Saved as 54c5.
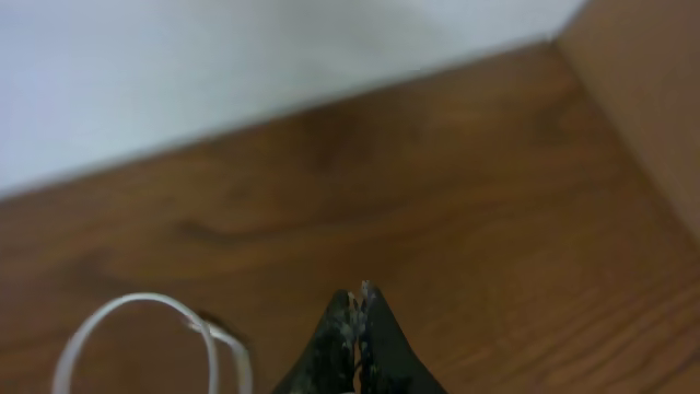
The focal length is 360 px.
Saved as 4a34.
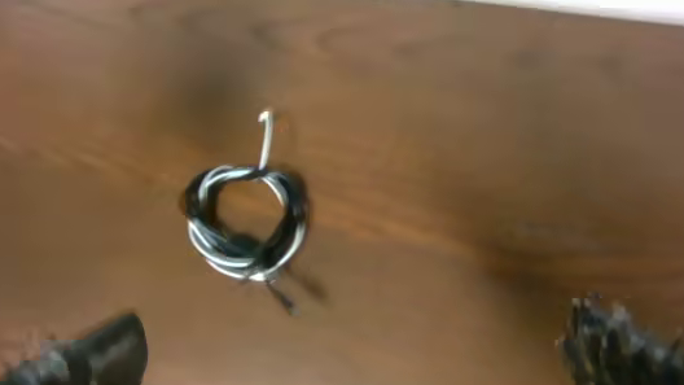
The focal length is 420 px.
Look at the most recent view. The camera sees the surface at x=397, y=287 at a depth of 14.9 inches.
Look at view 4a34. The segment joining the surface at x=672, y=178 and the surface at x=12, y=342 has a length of 25.6 inches.
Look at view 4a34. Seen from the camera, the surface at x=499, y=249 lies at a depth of 15.2 inches.
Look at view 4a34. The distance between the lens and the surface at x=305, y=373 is 13.9 inches.
